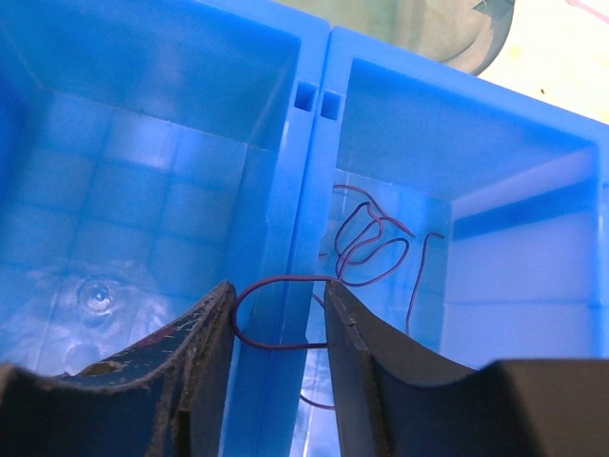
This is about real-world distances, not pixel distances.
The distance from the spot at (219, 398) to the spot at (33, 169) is 19.0 cm.
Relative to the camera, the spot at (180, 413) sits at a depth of 6.9 cm.
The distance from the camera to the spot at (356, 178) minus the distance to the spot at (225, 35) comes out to 11.4 cm.
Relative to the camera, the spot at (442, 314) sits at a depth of 28.2 cm.
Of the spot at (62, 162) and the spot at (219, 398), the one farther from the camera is the spot at (62, 162).
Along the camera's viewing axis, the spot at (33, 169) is 22.3 cm out.
